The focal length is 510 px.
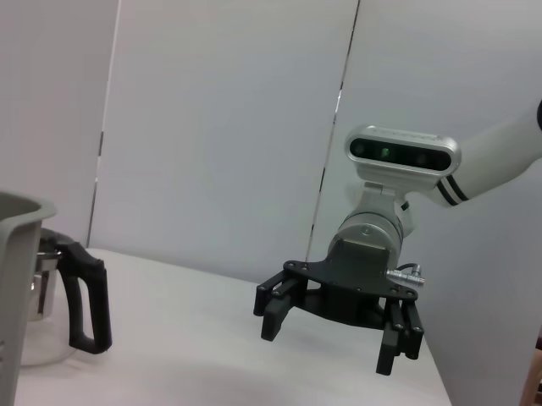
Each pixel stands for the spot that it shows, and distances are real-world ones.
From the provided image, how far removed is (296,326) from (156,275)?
25.7cm

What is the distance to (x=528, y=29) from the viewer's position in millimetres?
827

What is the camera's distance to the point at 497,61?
83.8 cm

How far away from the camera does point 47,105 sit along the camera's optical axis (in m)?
0.749

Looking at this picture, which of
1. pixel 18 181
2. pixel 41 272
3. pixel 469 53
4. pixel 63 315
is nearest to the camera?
pixel 41 272

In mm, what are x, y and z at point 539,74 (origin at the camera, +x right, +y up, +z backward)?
(439, 211, -833)

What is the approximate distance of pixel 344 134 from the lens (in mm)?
877

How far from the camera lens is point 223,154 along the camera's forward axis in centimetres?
90.2

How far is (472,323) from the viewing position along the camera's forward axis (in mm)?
890

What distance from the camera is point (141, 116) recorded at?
2.977ft

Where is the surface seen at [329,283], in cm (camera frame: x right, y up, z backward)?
(4.8, -5.7, -38.2)

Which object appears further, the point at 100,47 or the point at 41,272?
the point at 100,47

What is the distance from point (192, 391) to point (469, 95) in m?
0.641

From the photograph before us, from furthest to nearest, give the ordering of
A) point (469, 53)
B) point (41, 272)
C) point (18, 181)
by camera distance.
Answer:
point (469, 53), point (18, 181), point (41, 272)

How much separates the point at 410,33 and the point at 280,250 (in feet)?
1.385

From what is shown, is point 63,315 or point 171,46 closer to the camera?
point 63,315

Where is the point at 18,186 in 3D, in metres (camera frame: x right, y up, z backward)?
(-0.341, 0.027, -0.719)

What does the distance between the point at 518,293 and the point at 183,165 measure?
2.008 feet

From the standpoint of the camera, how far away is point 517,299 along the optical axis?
0.877m

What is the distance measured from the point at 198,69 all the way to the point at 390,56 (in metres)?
0.323

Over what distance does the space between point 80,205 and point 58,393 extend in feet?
1.601

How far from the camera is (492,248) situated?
87.2cm

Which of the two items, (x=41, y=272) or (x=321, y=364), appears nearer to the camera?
(x=41, y=272)
